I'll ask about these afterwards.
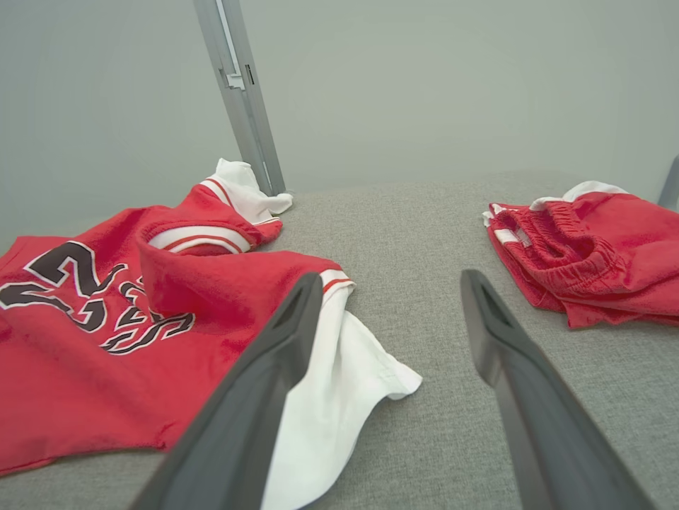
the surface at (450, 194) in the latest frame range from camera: 16.1 in.
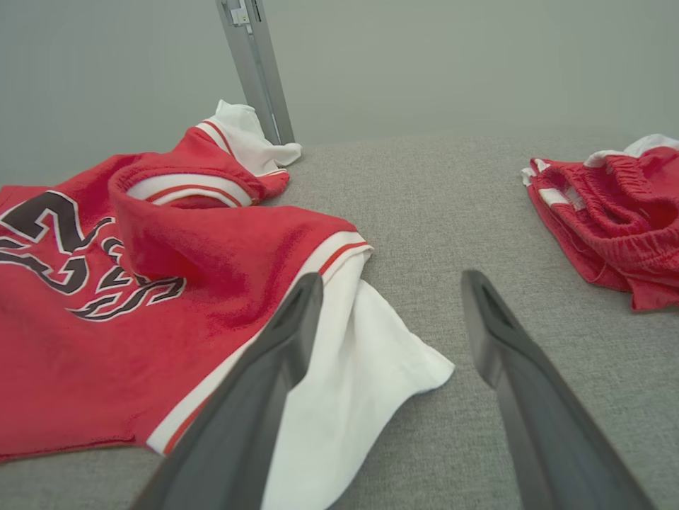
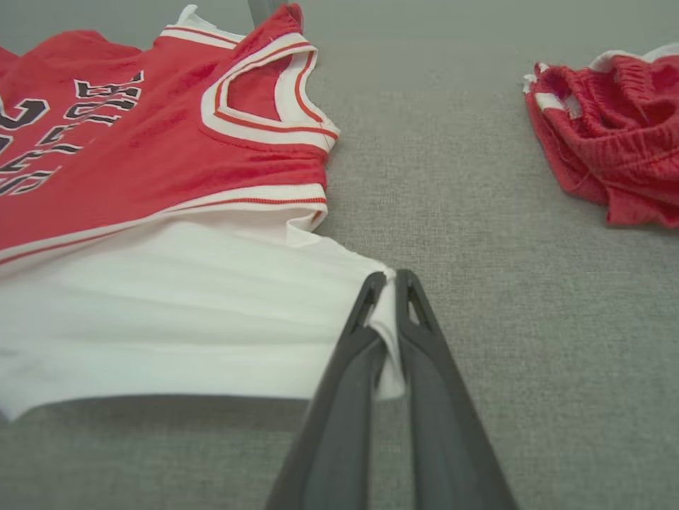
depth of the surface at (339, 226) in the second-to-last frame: 8.3 in.
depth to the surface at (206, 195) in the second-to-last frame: 9.8 in.
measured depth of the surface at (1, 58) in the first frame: 26.9 in.
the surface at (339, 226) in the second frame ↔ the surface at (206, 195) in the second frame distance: 4.0 in.
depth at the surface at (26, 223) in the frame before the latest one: 10.7 in.
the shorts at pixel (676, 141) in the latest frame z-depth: 5.1 in.
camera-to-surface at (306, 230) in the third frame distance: 6.8 in.
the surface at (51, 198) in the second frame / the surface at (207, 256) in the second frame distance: 7.0 in.
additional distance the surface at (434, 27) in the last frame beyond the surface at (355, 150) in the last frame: 16.0 in.
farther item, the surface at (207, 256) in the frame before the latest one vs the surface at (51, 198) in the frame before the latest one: The surface at (51, 198) in the frame before the latest one.
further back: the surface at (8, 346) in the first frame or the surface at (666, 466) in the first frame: The surface at (8, 346) in the first frame.
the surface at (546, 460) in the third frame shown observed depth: 4.4 in.
